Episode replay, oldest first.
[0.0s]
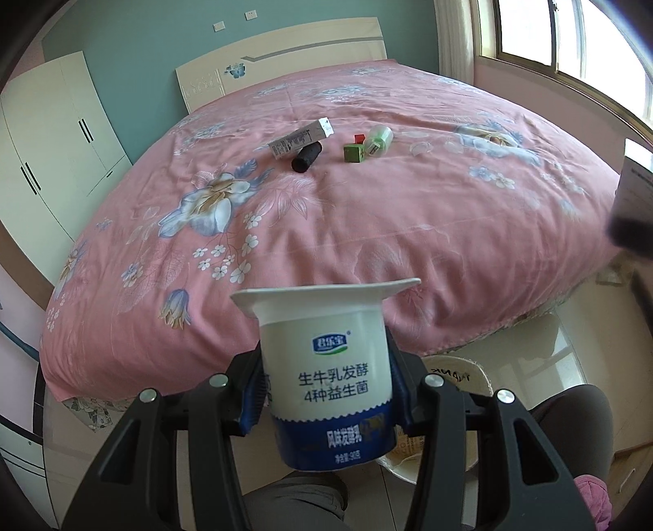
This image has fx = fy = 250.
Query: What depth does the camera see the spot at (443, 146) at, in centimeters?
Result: Somewhere near 39.8 cm.
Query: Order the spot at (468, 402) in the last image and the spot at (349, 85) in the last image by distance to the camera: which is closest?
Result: Going with the spot at (468, 402) in the last image.
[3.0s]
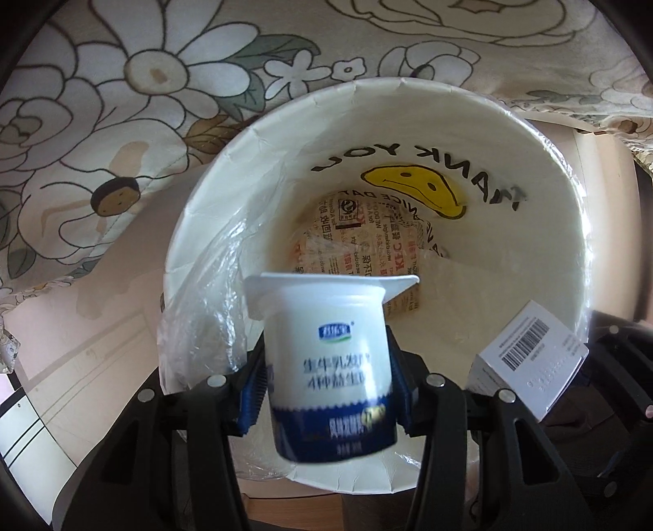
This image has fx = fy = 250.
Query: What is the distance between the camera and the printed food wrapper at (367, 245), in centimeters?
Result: 37.0 cm or so.
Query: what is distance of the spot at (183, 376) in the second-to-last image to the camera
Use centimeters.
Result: Depth: 27.6 cm.
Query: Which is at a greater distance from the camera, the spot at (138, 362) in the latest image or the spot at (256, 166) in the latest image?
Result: I'd go with the spot at (138, 362) in the latest image.
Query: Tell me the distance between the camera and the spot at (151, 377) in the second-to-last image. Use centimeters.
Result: Roughly 27.2 cm.
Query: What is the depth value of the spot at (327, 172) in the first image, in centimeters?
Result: Depth: 39.5 cm.
